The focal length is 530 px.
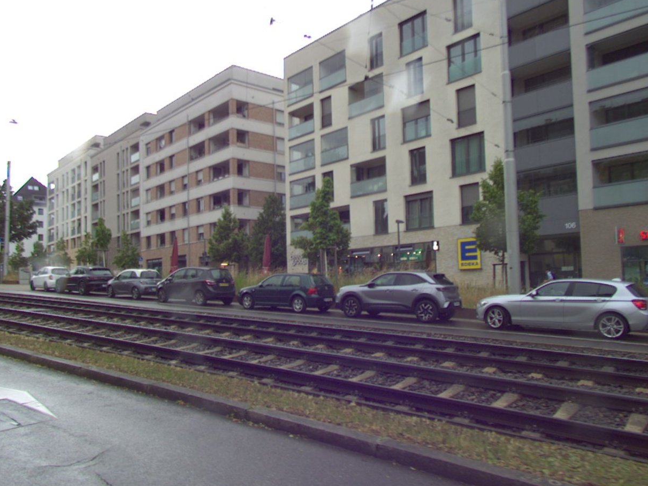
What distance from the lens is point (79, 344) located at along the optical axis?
32.4 feet

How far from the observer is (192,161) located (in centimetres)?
5730

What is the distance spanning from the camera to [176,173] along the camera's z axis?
5944 cm

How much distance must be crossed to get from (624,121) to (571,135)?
2.47 metres

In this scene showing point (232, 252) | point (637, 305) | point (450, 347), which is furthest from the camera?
point (232, 252)

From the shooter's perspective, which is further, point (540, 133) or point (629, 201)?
point (540, 133)

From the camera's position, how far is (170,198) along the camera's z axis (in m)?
60.4

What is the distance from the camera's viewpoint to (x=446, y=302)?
16.3 m

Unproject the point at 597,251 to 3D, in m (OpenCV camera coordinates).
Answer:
(13.21, 0.44, 27.39)

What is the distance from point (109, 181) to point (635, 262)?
66.7 metres

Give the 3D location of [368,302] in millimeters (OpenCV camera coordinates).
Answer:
(1396, 1883, 17544)

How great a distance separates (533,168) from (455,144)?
5367mm

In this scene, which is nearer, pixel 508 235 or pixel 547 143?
pixel 508 235

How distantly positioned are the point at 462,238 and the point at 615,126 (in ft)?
31.4

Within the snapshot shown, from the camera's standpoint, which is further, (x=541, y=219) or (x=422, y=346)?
(x=541, y=219)

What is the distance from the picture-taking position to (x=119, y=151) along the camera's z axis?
237 feet

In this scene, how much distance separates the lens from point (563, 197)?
28811 mm

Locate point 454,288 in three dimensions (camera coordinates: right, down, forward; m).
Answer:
(3.95, 1.37, 16.83)

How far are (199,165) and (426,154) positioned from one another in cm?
2880

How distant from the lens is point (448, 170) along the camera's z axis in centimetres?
3369

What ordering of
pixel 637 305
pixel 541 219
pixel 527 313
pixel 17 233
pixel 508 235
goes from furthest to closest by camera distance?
pixel 17 233, pixel 541 219, pixel 508 235, pixel 527 313, pixel 637 305

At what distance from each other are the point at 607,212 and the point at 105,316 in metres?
23.5

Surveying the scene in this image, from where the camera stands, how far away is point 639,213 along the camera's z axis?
26.2 meters
